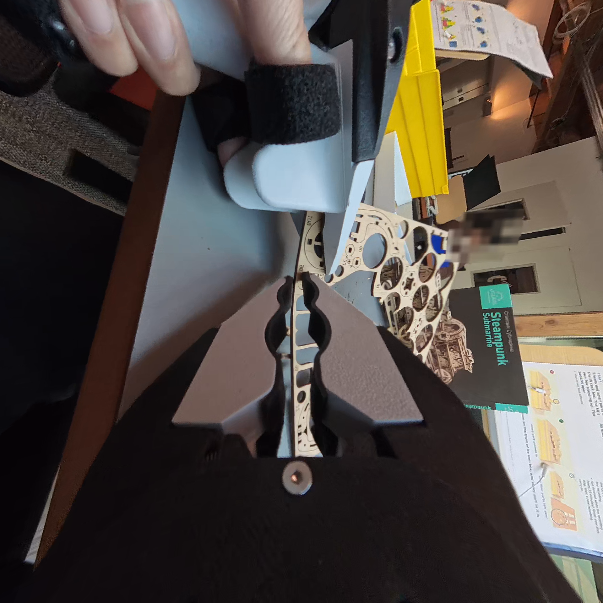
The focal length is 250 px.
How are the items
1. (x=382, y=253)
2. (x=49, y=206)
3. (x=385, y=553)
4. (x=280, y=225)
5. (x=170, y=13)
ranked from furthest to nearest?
(x=382, y=253), (x=49, y=206), (x=280, y=225), (x=170, y=13), (x=385, y=553)

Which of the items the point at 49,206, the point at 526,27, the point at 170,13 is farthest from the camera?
the point at 526,27

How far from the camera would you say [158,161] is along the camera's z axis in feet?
0.36

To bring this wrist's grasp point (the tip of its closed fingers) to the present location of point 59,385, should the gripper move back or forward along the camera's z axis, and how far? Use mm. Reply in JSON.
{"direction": "forward", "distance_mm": 63}

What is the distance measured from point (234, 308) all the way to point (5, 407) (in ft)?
0.68

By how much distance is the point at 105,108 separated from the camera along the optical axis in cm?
72.0

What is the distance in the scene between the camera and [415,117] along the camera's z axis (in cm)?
40.5

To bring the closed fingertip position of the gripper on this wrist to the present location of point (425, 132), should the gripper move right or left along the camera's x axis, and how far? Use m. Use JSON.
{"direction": "right", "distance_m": 0.210}

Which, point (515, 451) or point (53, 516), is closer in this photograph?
point (53, 516)

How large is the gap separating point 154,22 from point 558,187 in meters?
5.85

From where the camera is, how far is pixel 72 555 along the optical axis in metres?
0.04

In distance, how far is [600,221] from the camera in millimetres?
3601

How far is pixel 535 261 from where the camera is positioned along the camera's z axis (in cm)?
391.0

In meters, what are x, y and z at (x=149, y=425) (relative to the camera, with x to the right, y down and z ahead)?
(-0.038, 0.031, 0.064)

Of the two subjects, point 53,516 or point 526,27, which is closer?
point 53,516

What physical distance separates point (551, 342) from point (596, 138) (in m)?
3.60

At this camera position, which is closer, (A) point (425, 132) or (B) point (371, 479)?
(B) point (371, 479)

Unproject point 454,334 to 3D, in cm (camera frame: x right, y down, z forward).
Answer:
(26.4, 5.8, 43.7)

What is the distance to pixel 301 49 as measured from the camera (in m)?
0.08

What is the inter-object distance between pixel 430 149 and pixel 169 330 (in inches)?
21.38

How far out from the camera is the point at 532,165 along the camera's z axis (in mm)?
4198

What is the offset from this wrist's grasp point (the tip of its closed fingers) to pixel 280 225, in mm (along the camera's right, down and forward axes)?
(-12, -37, 14)

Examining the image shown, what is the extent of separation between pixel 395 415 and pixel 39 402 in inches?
11.33

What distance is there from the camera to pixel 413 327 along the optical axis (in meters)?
0.21

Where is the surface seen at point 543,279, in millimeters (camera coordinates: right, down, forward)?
(3648, -334, 3819)

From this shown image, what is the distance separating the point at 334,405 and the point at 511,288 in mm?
5167

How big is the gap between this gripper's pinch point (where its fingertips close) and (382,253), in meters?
0.21
